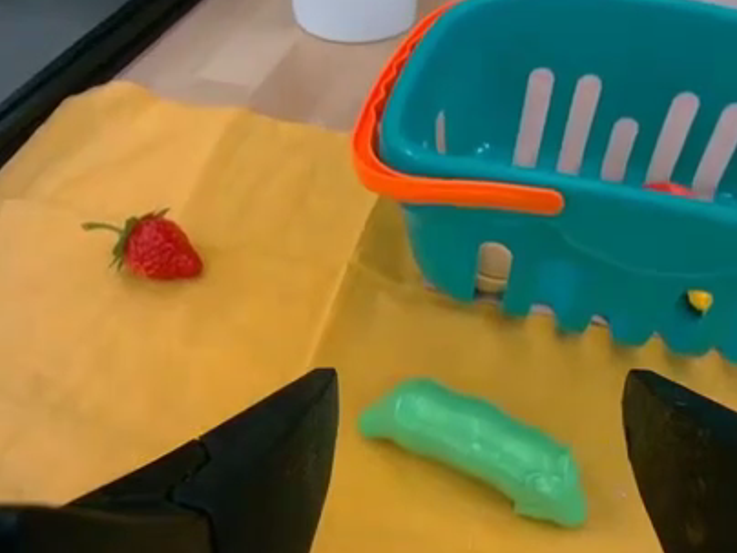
<question>After a pan to centre the strawberry @ x=157, y=247 that stops halfway, on which side of centre does the strawberry @ x=157, y=247 remain, right or left?</question>
<answer>left</answer>
<question>Cutting the print down the middle and keeping only the right piece, would you still have most of the strawberry @ x=157, y=247?</question>
<answer>no</answer>
